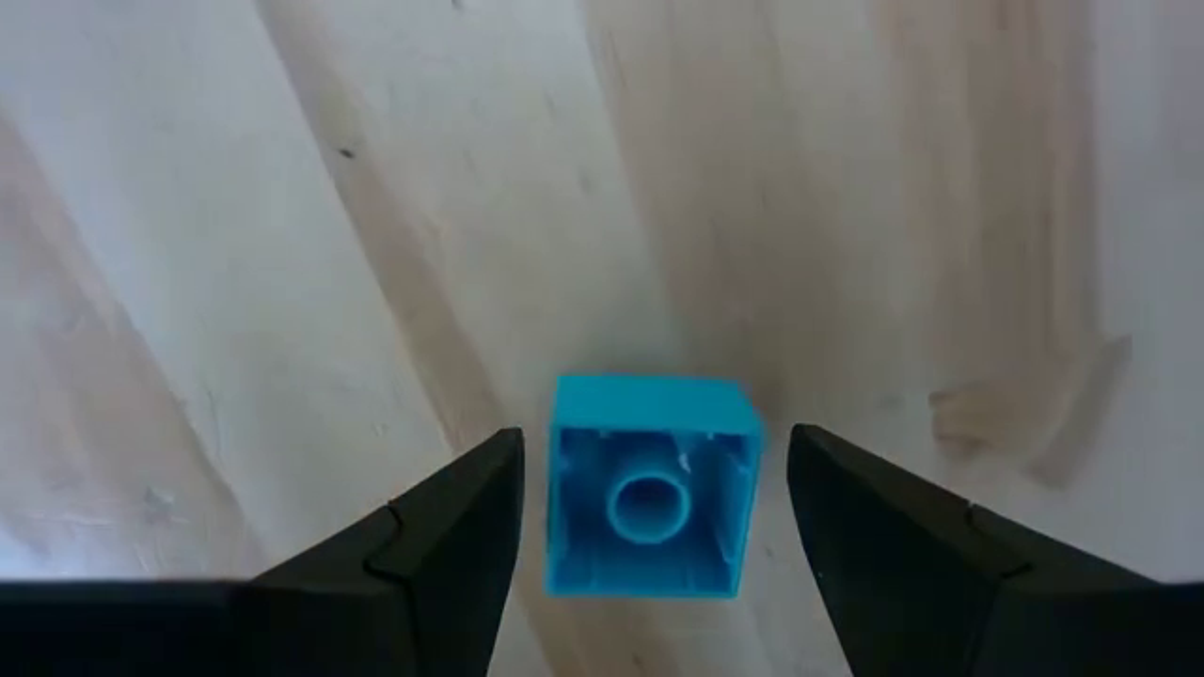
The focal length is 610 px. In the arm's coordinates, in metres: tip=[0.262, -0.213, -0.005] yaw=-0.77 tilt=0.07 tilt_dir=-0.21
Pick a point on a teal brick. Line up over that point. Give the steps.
Teal brick: pixel (651, 484)
Spot straight below the gripper: (663, 451)
Error right in the picture: about -0.004 m
Error up in the picture: about 0.001 m
Picture right, in the arm's axes = (cos(yaw), sin(yaw)) = (cos(-0.77), sin(-0.77)) = (0.718, -0.696)
Picture up, in the arm's axes = (-sin(yaw), cos(yaw)) = (0.696, 0.718)
Move = error right * picture right + error up * picture up = -0.004 * (0.718, -0.696) + 0.001 * (0.696, 0.718) = (-0.002, 0.004) m
Goal = tip + move = (0.262, -0.213) + (-0.002, 0.004) = (0.260, -0.209) m
Distance to move = sqrt((-0.002)^2 + 0.004^2) = 0.004 m
Lined up to begin with (within 0.02 m)? 0.004 < 0.02, so yes
